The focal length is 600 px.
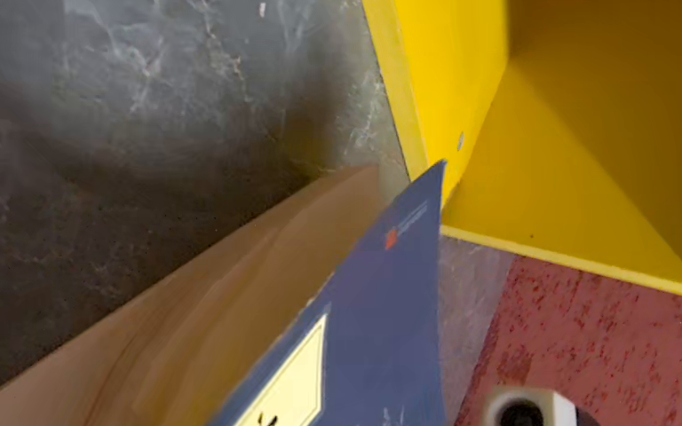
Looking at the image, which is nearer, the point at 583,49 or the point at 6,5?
the point at 6,5

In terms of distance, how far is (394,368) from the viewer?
0.188 m

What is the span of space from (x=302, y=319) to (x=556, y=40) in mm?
331

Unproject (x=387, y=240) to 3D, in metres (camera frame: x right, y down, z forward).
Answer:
(0.010, 0.007, 0.163)

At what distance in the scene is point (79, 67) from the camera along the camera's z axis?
0.403ft

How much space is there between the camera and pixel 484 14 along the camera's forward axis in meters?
0.349

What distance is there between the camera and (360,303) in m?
0.159

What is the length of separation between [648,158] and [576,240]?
5.3 cm

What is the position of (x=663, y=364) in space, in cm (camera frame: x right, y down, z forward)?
(32.4, 15.5, 75.7)

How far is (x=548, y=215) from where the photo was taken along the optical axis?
375 mm

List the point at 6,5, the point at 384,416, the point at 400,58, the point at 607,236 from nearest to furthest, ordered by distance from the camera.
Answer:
the point at 6,5 < the point at 384,416 < the point at 400,58 < the point at 607,236

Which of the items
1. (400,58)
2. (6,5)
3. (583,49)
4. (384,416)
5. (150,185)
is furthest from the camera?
(583,49)

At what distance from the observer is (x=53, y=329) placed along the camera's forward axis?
0.129m

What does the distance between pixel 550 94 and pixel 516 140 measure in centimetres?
3.1

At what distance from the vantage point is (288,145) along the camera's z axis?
217mm

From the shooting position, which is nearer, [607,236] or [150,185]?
[150,185]

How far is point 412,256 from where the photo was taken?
0.179 meters

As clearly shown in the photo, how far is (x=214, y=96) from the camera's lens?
170 mm

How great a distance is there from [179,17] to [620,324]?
0.732 m

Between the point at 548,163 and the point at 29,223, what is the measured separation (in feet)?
1.058

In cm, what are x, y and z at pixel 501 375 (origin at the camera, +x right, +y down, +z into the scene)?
(17.7, 18.4, 78.7)

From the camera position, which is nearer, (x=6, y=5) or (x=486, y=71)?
(x=6, y=5)

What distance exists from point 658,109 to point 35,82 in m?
0.350
